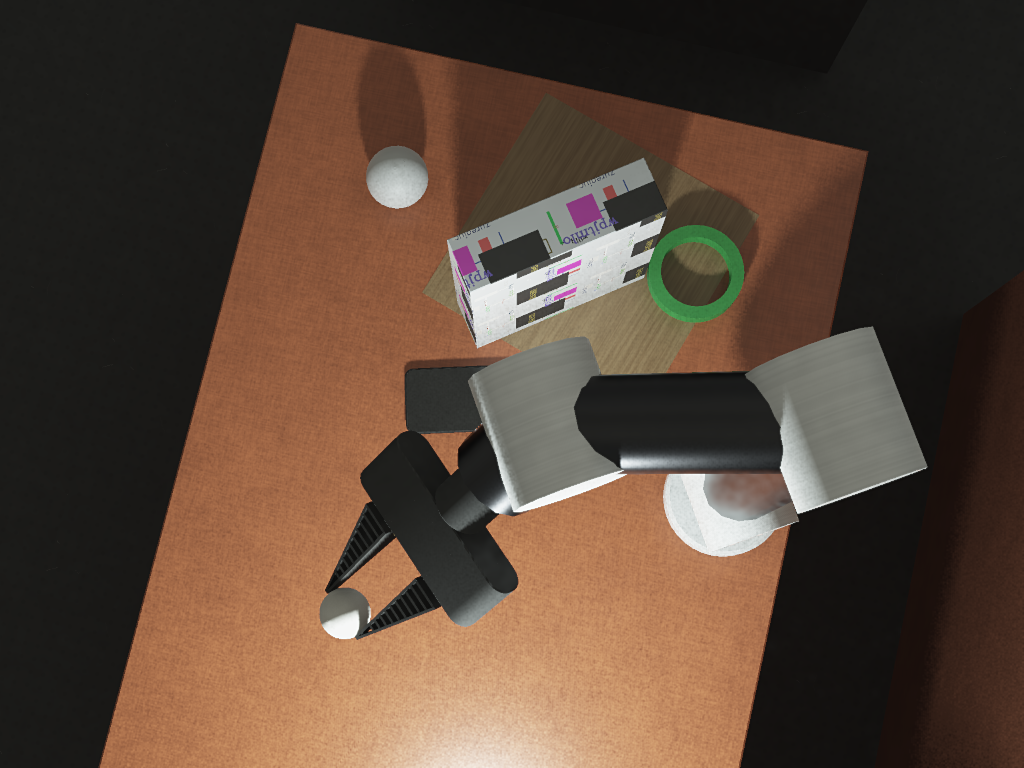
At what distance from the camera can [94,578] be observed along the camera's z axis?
2402 millimetres

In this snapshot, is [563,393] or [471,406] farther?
[471,406]

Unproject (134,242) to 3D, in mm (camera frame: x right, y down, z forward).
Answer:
(-562, -210, 2477)

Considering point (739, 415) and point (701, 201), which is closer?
point (739, 415)

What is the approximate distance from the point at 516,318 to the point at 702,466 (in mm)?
582

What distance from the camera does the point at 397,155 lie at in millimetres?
1758

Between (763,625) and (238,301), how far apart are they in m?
0.658

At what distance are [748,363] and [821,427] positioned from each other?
68.1cm

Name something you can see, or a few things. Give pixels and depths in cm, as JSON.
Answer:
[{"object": "ball", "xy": [397, 177], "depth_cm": 175.2}, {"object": "box", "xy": [557, 252], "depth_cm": 150.9}]

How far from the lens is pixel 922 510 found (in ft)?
7.924

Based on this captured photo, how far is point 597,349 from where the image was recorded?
5.872 ft

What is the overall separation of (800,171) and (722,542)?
45.2cm

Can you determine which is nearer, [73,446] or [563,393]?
[563,393]

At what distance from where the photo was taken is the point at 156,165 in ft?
8.187

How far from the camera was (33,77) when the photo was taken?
8.256 feet

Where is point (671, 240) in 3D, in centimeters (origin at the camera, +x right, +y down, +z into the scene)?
(17.1, -15.4, 178.3)

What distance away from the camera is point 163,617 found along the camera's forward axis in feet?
5.734

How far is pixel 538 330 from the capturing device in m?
1.793
